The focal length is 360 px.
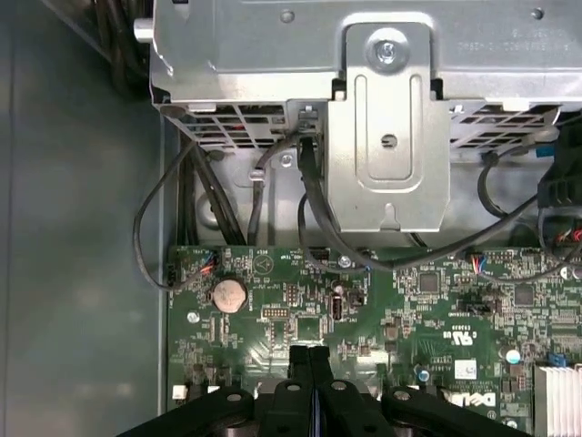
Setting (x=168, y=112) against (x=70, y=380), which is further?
(x=168, y=112)

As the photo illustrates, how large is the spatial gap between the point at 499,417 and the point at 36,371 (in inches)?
9.64

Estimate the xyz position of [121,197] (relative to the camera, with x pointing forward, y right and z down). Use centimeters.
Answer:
(17.3, -8.1, -1.2)

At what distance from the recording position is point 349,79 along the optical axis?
144mm

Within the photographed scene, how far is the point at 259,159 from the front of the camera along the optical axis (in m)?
0.24

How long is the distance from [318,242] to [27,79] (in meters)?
0.17

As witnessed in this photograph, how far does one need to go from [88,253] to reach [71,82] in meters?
0.07

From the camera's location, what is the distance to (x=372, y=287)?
223 mm

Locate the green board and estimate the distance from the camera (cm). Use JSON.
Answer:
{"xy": [427, 310], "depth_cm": 22.1}

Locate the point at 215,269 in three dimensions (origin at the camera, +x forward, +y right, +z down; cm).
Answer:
(21.2, -4.3, 2.7)

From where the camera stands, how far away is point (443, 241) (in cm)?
23.4

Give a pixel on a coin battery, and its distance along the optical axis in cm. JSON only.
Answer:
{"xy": [229, 293], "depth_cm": 21.9}

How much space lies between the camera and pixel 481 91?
0.475 ft

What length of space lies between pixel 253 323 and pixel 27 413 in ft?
0.42

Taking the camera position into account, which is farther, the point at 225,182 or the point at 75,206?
the point at 225,182

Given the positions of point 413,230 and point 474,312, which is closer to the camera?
point 413,230

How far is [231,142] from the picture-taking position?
217 mm

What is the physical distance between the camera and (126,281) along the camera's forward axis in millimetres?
179

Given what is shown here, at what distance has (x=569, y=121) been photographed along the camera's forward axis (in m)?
0.17
